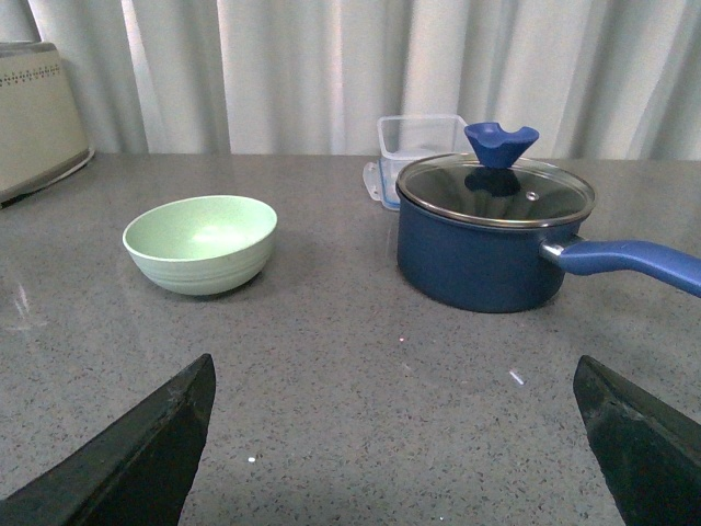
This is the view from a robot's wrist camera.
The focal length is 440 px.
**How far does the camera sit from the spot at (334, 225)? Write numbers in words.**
Five hundred twenty-two millimetres.

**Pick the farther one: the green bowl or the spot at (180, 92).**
The spot at (180, 92).

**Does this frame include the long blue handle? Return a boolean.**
True

